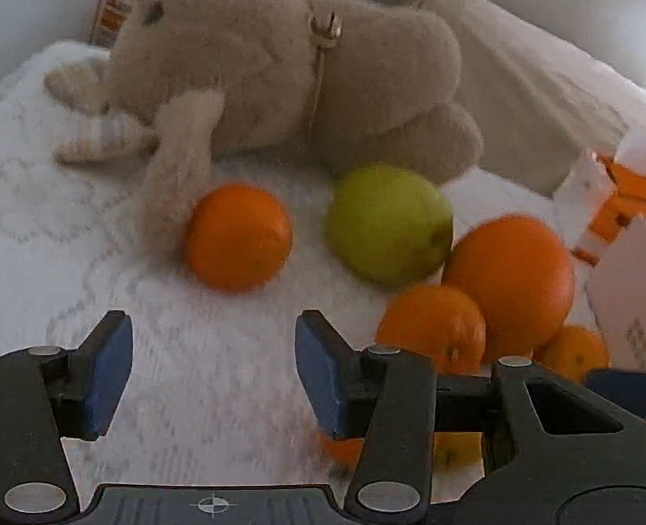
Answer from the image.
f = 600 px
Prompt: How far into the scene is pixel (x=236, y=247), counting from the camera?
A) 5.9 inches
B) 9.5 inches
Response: B) 9.5 inches

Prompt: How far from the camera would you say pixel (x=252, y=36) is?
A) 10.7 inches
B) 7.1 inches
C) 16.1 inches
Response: A) 10.7 inches

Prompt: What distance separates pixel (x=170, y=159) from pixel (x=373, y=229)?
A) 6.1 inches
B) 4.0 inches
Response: B) 4.0 inches

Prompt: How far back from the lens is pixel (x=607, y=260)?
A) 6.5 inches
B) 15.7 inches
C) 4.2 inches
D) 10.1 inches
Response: B) 15.7 inches

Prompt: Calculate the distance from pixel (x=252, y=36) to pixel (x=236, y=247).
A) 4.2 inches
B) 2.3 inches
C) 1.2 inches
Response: A) 4.2 inches

